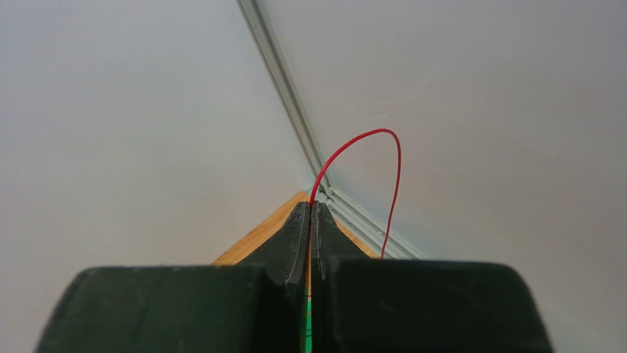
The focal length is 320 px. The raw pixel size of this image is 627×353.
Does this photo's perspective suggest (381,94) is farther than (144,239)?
No

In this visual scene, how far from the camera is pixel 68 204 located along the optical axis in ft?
1.536

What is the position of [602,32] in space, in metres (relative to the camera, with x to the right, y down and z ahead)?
(0.169, -0.082, 0.181)

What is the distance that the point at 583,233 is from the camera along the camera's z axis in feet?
0.915

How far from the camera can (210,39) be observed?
1.569 feet

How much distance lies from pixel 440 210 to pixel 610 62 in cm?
28.9

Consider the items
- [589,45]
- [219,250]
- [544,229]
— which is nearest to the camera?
[589,45]

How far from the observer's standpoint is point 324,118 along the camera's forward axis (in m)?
0.564

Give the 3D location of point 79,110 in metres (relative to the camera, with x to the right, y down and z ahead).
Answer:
(-0.310, -0.088, 0.422)

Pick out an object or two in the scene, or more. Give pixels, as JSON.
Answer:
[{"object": "red cable", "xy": [368, 134]}]

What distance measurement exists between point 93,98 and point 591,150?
54.3 cm

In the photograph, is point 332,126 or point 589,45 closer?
point 589,45

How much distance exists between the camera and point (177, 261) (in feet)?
2.101

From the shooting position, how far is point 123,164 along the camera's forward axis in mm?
489

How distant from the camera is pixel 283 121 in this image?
24.90 inches

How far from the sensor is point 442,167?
1.256 ft

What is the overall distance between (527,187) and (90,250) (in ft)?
2.050

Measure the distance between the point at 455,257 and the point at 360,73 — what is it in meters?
0.329
